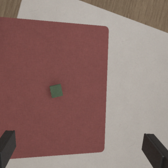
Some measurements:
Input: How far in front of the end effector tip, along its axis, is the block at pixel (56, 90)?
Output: 28.4 cm
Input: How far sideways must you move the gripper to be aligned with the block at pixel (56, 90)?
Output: 4.8 cm left
